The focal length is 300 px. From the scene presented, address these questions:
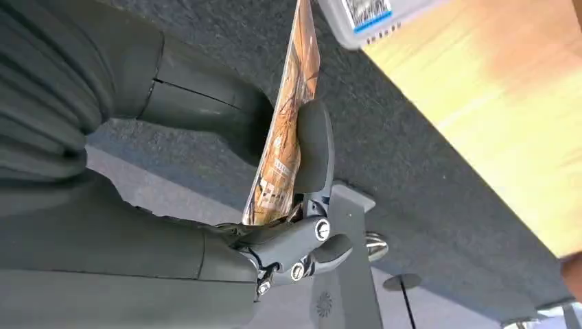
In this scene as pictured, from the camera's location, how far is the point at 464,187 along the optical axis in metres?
1.411

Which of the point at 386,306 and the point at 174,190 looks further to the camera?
the point at 386,306

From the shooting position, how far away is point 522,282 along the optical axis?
2.277 meters

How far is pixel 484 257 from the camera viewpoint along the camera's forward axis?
1.968 metres

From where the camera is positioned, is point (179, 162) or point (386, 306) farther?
point (386, 306)

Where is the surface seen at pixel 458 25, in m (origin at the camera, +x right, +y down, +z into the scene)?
(0.113, -0.096, 0.199)

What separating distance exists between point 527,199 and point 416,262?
1911 millimetres

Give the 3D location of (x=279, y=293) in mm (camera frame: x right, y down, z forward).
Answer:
(-98, 1047, 2434)

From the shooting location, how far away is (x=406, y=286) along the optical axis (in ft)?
7.568

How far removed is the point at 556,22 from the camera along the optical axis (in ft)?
0.650

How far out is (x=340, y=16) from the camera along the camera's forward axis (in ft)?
0.548

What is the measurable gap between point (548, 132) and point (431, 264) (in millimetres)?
2053

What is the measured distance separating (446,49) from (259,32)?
84.3cm

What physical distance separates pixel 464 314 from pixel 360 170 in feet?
7.603

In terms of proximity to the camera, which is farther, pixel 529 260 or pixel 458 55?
pixel 529 260

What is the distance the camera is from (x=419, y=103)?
0.243 metres

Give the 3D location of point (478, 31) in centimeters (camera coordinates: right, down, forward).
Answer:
(12.8, -9.3, 20.2)

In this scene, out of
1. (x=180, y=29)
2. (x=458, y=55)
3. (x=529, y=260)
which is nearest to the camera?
(x=458, y=55)

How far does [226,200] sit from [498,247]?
5.663ft

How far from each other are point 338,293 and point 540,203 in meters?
0.946

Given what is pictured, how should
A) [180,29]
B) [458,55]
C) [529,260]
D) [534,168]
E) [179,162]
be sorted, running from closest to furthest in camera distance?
[458,55]
[534,168]
[180,29]
[179,162]
[529,260]

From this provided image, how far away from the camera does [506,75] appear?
226 mm

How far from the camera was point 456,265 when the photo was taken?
2.062 m
